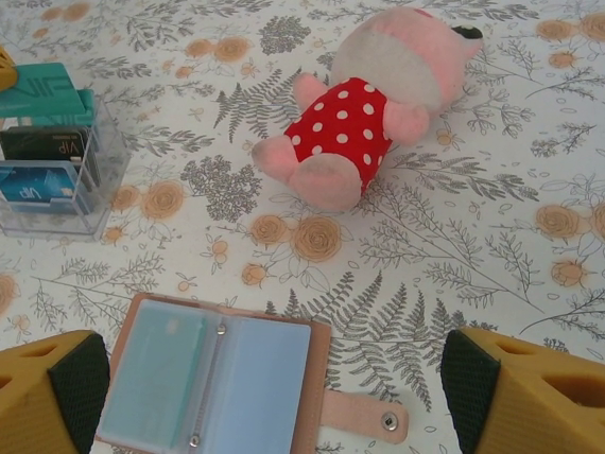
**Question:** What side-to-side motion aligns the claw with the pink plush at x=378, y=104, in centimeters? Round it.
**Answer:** Looks like 8 cm right.

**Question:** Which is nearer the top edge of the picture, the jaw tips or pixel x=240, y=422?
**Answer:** The jaw tips are closer to the top edge than pixel x=240, y=422.

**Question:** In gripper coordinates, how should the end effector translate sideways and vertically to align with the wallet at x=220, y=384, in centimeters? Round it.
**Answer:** The gripper should go 4 cm left and 17 cm down.

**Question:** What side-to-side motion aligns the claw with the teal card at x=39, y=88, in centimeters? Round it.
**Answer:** Looks like 20 cm left.

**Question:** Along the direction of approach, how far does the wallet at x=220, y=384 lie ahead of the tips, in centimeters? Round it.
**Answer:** 13 cm from the fingertips.

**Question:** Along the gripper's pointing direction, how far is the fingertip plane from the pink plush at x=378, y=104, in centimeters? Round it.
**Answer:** It's 24 cm.

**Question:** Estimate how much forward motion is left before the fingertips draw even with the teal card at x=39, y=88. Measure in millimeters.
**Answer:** 290 mm forward.

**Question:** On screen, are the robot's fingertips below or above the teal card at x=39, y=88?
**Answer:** The robot's fingertips appear below the teal card at x=39, y=88 in the picture.

